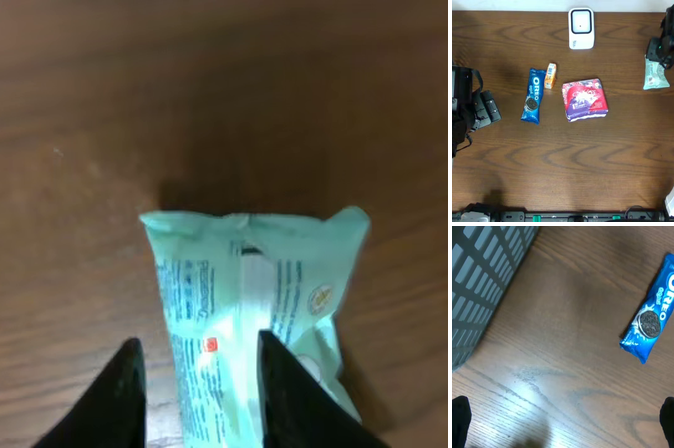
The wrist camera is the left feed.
Q: Approach-axis distance from fingertips to the packet at pixel (248,300), please. [cm] Round it.
A: 5
Q: Compared with the jaws, is the packet at pixel (248,300) on the left or the right?
A: right
